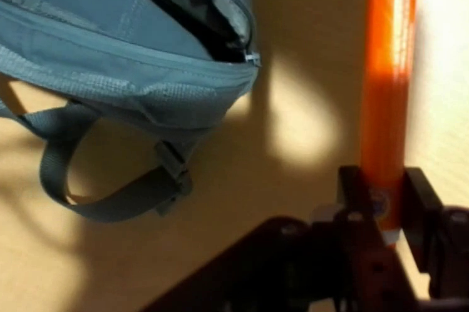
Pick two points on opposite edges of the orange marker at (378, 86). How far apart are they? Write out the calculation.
True span: about 1.5 cm
Opposite edges: (363, 85), (408, 88)
Span in pixels = sqrt((408 - 363)^2 + (88 - 85)^2) = 45 px
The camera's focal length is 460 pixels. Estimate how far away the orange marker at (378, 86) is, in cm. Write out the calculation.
Depth = focal length * true span / span in pixels = 460 * 1.5 / 45 = 15.3 cm
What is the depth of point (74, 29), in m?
0.210
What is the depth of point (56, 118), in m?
0.343
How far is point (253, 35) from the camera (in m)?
0.272
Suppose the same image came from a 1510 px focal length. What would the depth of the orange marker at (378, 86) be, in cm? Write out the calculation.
Depth = focal length * true span / span in pixels = 1510 * 1.5 / 45 = 50.3 cm
